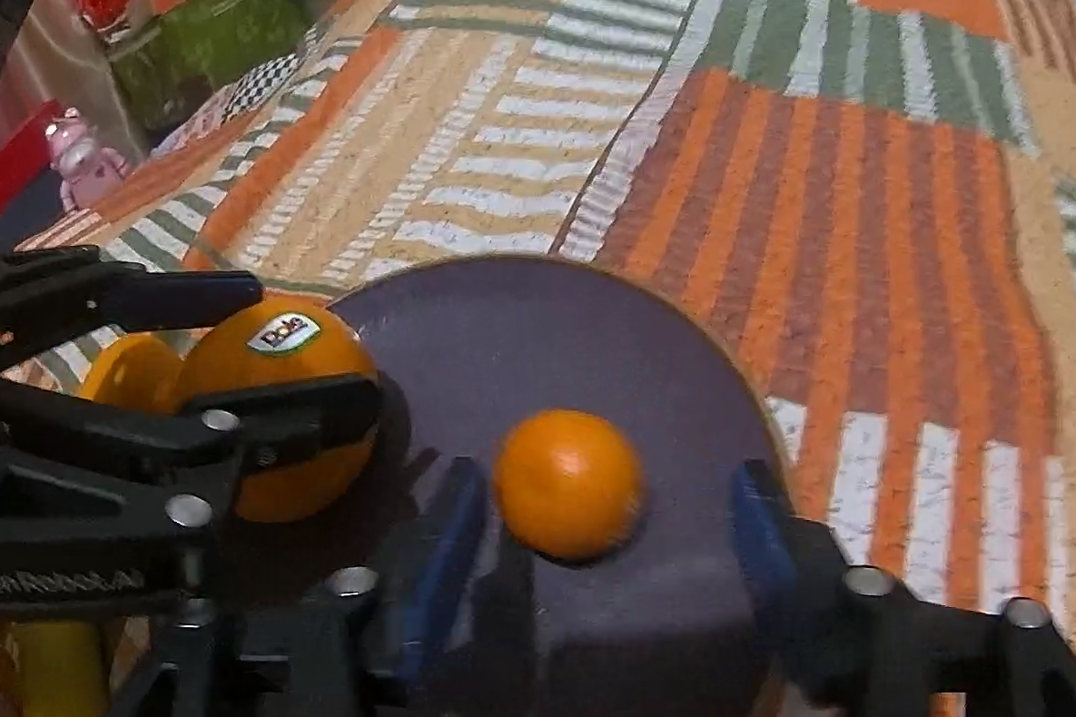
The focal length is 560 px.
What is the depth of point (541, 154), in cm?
24.8
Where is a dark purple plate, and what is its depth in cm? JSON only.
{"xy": [532, 327], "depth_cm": 17.4}
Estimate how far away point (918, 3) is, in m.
0.295
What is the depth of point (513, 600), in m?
0.126
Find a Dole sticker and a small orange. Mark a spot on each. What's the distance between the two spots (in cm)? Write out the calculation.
Dole sticker: at (285, 334), depth ~ 13.0 cm
Small orange: at (568, 481), depth ~ 12.6 cm
Difference across the image ~ 8.2 cm
Depth difference = 13.0 - 12.6 = 0.4 cm
Total distance = sqrt(difference across the image**2 + depth difference**2) = sqrt(8.2**2 + 0.4**2) = 8.2 cm
